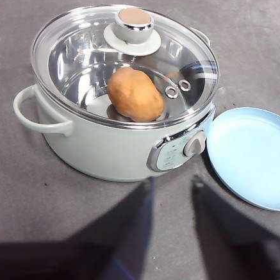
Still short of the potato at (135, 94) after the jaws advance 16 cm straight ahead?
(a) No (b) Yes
(b) Yes
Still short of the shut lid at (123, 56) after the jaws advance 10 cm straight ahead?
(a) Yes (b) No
(a) Yes
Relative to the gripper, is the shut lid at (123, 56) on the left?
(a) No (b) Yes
(b) Yes
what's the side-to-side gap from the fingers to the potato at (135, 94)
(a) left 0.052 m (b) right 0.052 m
(a) left 0.052 m
